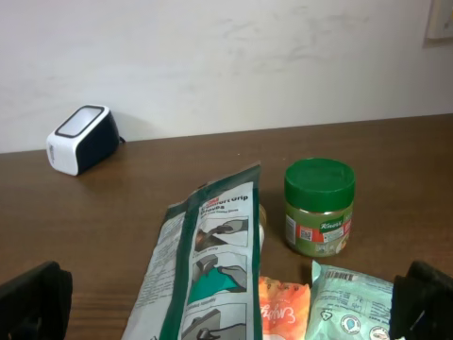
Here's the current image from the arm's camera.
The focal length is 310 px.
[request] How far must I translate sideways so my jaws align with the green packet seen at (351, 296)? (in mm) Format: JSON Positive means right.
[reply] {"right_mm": 103}
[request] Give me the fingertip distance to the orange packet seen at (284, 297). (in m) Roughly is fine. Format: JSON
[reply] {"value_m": 0.17}
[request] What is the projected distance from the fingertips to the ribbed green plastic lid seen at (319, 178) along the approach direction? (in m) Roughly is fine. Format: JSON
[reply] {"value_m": 0.19}
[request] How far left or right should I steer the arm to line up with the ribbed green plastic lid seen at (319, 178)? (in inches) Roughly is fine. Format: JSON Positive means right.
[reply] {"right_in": 4}
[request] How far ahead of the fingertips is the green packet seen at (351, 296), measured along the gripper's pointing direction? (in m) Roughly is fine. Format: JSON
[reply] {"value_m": 0.10}
